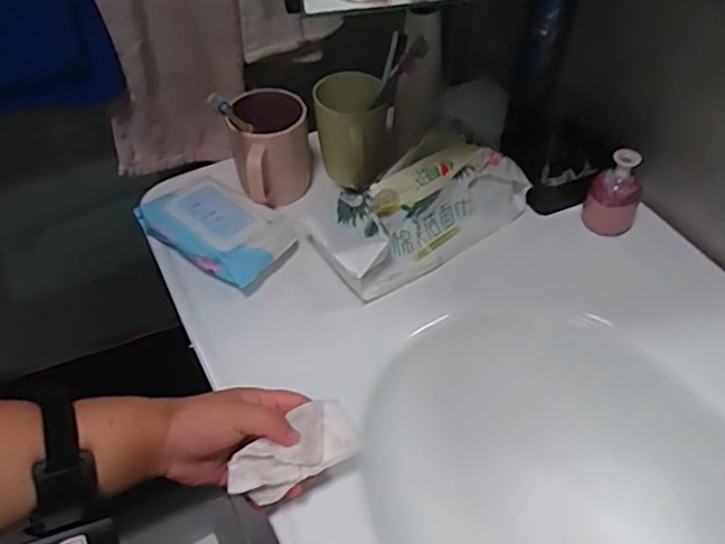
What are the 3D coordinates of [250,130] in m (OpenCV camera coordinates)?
(-0.112, -0.141, 0.631)

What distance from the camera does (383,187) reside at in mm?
581

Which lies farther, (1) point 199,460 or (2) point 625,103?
(2) point 625,103

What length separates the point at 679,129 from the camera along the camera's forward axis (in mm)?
634

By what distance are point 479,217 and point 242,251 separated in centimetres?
25.7

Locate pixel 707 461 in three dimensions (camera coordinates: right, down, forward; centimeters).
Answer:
(34.1, 18.7, 60.8)

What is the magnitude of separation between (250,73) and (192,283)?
9.79 inches

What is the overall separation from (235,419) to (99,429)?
90mm

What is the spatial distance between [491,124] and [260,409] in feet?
1.914

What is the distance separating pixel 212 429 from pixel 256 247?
22.0 centimetres

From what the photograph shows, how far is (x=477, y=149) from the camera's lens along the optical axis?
0.636 metres

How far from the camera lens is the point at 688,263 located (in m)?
0.667

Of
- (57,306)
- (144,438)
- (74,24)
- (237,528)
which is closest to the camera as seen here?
(144,438)

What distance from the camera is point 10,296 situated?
1.820 meters

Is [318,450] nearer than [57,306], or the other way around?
[318,450]

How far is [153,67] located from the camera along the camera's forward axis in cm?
65.4

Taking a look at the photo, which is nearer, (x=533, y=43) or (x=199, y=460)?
(x=199, y=460)

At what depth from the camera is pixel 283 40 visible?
0.711m

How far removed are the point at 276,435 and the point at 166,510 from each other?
3.076 ft

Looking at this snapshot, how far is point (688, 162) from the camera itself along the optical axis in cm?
64.5

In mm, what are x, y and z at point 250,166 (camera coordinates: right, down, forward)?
(-113, -107, 637)

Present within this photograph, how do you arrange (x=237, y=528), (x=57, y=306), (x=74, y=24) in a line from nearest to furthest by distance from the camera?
(x=74, y=24) < (x=237, y=528) < (x=57, y=306)

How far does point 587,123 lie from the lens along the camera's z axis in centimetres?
70.4
